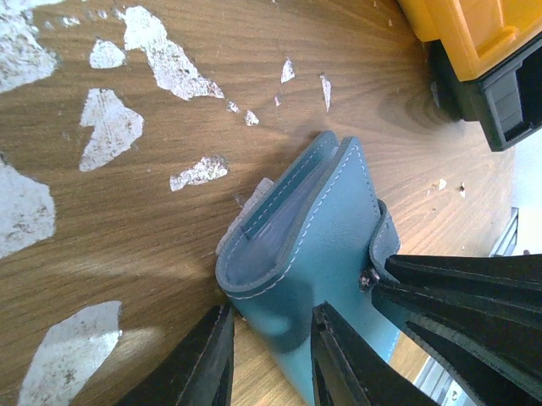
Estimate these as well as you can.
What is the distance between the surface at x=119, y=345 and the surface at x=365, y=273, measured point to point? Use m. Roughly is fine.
about 0.09 meters
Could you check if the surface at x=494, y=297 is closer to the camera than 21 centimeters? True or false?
true
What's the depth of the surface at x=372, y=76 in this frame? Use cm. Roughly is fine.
about 16 centimeters
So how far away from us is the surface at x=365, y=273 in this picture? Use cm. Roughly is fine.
about 13 centimeters
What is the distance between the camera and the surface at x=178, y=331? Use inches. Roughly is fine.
about 4 inches
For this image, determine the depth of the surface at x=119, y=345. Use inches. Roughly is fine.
about 3 inches
